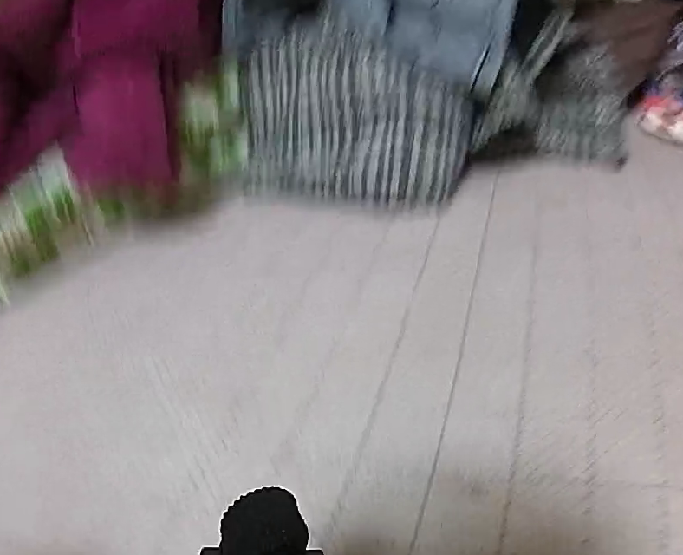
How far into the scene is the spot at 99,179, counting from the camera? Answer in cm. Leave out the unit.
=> 41
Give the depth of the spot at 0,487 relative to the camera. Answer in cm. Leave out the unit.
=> 24
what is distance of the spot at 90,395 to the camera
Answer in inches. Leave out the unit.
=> 11
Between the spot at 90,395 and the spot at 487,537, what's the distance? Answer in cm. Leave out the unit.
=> 24
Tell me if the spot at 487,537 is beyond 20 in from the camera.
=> no
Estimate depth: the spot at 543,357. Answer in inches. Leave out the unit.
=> 10
